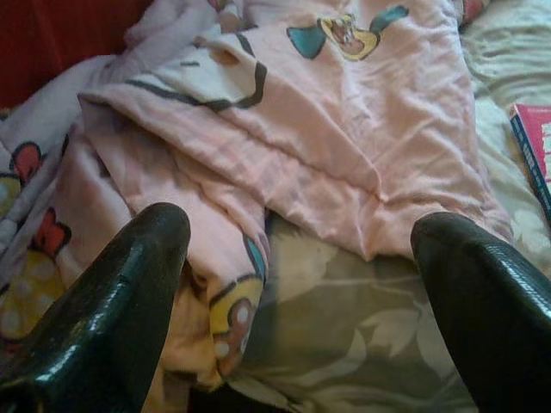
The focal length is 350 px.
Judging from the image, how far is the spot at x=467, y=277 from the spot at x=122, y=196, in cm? approximately 21.5 cm
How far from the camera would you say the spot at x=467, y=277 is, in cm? approximately 7.3 cm
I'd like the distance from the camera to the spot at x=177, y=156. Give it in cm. approximately 25.6 cm
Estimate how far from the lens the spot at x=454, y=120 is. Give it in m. approximately 0.284 m
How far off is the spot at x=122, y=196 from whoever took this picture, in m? approximately 0.231 m
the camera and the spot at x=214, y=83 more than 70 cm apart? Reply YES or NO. NO
